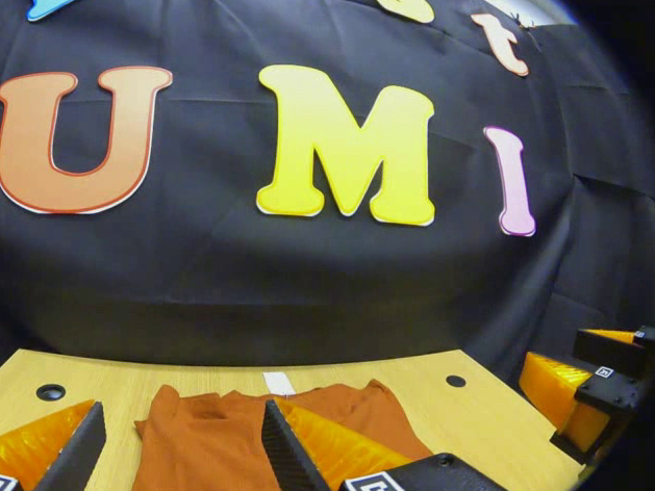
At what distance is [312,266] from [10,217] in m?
0.495

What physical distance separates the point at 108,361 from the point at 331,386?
416 millimetres

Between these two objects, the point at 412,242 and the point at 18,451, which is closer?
the point at 18,451

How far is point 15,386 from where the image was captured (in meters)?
0.309

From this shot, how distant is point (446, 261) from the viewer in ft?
2.130

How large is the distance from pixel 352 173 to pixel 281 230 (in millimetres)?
163

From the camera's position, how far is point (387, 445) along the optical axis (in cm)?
38.4

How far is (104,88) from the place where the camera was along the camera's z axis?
0.389 m

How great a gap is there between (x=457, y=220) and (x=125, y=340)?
685 millimetres

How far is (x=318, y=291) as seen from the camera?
0.558 m

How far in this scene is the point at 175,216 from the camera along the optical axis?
43.7cm

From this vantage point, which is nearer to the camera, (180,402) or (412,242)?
(180,402)

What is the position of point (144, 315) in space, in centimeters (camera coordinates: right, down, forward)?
(-29.0, 13.1, 46.4)

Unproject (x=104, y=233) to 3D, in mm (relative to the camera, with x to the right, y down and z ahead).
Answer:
(-314, -24, 397)

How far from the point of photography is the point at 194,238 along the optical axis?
0.452 meters

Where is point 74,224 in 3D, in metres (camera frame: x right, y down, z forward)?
(-0.359, -0.043, 0.378)

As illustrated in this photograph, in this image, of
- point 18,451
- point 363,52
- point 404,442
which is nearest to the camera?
point 18,451

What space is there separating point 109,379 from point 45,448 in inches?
19.39

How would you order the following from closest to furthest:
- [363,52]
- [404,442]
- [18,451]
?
[18,451] < [404,442] < [363,52]

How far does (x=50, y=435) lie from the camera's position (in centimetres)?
6.6

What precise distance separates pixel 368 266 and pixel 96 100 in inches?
21.56

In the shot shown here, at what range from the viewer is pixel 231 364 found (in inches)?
22.57

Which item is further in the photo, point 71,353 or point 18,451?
point 71,353
